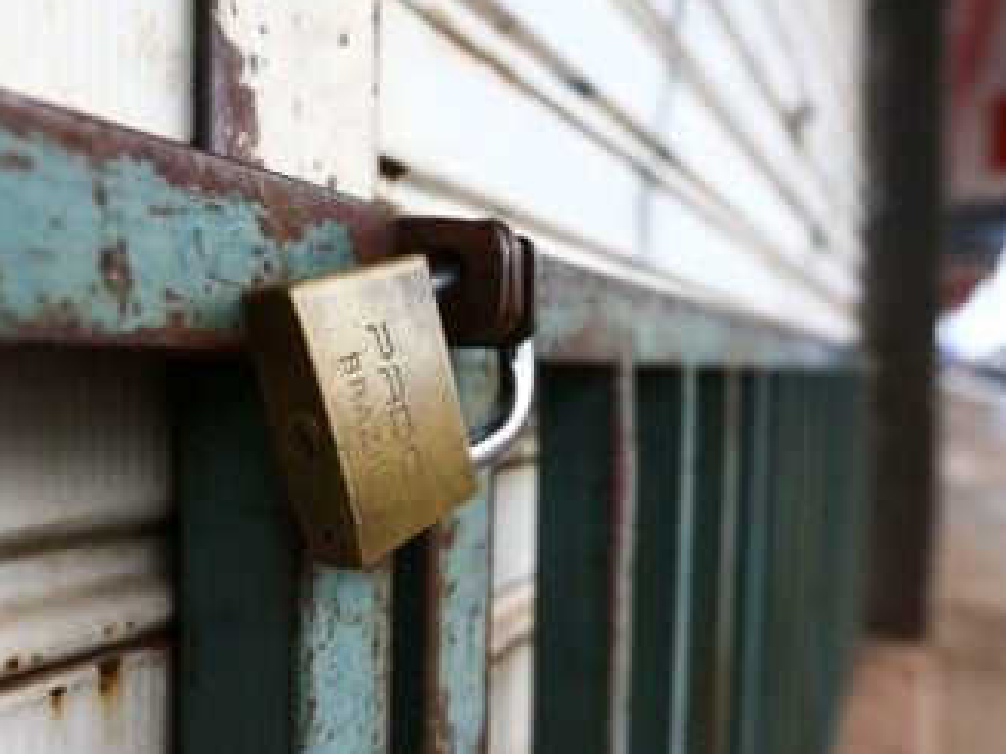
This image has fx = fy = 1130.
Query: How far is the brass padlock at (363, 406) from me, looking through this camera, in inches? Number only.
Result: 6.7
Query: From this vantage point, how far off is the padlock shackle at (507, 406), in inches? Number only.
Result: 8.7
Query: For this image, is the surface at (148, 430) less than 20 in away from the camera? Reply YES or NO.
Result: YES
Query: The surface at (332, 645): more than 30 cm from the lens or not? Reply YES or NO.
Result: NO
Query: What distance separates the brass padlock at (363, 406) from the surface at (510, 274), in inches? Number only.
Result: 1.8
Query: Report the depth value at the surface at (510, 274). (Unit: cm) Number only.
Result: 20.5
